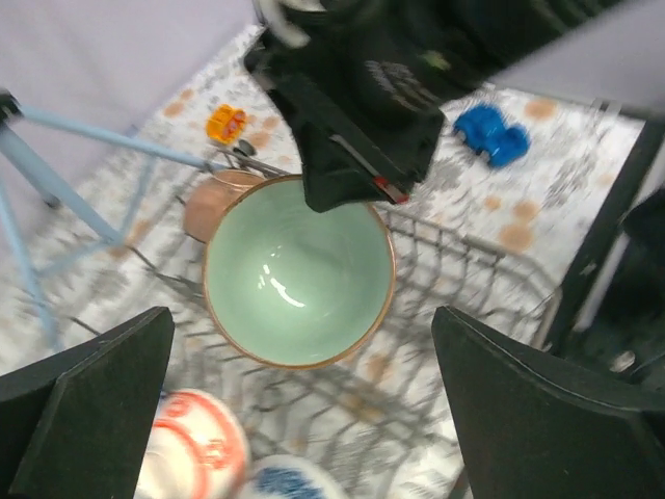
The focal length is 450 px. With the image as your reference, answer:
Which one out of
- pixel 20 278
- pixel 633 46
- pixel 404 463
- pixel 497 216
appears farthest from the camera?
pixel 20 278

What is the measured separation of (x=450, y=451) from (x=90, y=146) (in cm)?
70.3

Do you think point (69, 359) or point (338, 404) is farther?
point (338, 404)

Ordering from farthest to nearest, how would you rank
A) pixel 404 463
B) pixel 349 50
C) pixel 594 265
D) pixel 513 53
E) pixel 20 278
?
pixel 20 278, pixel 594 265, pixel 404 463, pixel 349 50, pixel 513 53

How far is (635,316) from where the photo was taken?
449 millimetres

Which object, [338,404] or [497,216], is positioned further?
[497,216]

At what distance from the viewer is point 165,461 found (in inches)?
14.73

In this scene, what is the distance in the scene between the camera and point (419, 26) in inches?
6.24

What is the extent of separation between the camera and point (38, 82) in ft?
2.062

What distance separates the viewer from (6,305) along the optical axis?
626 millimetres

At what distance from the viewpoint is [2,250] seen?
676 millimetres

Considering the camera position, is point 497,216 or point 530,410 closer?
point 530,410

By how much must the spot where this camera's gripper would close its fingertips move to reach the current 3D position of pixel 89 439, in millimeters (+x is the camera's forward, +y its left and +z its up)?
(-60, 41, -19)

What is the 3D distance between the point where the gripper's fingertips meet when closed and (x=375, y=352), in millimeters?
356

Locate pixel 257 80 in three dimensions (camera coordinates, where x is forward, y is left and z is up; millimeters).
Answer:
(190, 32, 72)

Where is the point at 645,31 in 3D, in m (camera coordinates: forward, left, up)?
(0.583, -0.396, 0.276)

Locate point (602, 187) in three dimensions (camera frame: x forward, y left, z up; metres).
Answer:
(0.545, -0.321, 0.074)

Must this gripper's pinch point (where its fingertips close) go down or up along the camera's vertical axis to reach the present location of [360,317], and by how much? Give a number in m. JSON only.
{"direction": "down", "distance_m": 0.022}

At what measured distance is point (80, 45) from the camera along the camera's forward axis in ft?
2.148

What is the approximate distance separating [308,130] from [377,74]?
0.209 feet

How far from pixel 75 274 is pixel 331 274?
0.496m

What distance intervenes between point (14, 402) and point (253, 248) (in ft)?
0.796

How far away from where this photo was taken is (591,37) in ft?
2.035

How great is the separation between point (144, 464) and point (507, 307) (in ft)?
1.280

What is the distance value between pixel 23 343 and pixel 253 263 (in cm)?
47.3

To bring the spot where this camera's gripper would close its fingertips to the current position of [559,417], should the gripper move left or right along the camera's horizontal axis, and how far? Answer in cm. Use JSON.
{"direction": "right", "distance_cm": 4.8}

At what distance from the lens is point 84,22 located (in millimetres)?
648
